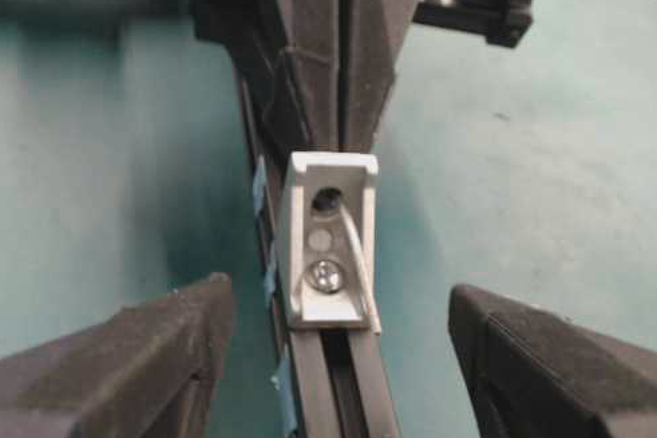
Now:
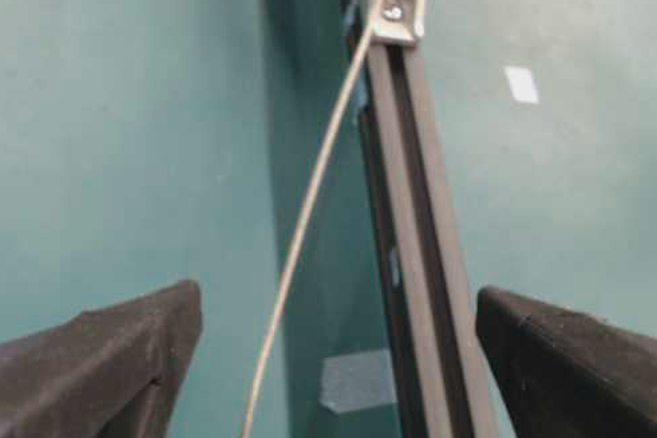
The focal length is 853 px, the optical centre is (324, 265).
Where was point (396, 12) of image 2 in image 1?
[334, 280]
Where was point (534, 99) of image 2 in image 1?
hidden
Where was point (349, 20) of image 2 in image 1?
[269, 285]
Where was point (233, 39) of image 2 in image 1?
hidden
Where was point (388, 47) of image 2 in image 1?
[324, 334]
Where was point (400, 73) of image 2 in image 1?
[345, 371]
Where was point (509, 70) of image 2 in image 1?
hidden
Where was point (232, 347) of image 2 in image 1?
out of view
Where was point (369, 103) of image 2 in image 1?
[299, 433]
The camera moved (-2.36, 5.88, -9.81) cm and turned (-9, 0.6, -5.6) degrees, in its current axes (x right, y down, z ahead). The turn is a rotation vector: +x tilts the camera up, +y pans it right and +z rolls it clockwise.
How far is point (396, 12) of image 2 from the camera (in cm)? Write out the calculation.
Match in image 1: (334, 280)
Lens distortion: small
Without the rotation = (334, 280) rotated by (9, -0.6, 5.6) degrees = (330, 146)
Disparity in y = 146 − 12 = 134 px
Pixels from centre = 146 − 265 = -119 px
Depth = (focal length × move down − pixels from centre × move ahead) / disparity = (853 × 5.88 − (-119) × (-9.81)) / 134 = (5015.64 − 1167.39) / 134 = 3848.25 / 134 = 28.7 cm
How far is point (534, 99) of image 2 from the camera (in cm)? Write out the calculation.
Match in image 1: hidden, so can't triangulate
Depth by eye ≈ 34.5 cm
